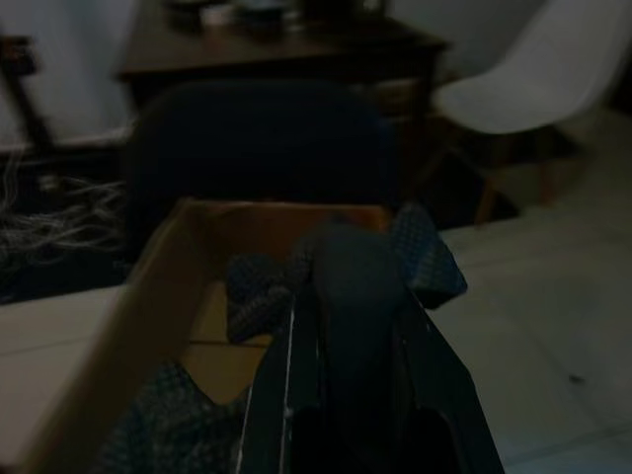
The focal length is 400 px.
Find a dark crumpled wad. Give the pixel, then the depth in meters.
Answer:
[428, 259], 0.105 meters

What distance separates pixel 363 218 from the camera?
59.7 centimetres

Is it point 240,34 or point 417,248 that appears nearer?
point 417,248

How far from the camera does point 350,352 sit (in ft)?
0.26

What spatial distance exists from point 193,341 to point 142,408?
21.42 inches

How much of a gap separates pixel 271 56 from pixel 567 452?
1013mm

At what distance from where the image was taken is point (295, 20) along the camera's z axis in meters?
1.02

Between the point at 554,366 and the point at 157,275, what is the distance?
95.5 cm

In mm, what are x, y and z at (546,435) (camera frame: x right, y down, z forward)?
(500, 437, 860)

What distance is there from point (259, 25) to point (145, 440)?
1.03 m

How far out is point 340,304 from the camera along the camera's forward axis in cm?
7.9

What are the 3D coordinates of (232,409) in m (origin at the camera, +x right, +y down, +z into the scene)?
(-0.019, 0.040, 0.091)

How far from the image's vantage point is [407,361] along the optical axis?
0.07 metres

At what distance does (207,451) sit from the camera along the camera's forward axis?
0.08 m

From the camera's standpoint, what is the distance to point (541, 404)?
35.74 inches

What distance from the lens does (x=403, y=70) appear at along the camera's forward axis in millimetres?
854

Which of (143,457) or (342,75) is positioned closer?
(143,457)

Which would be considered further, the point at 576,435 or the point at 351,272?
the point at 576,435
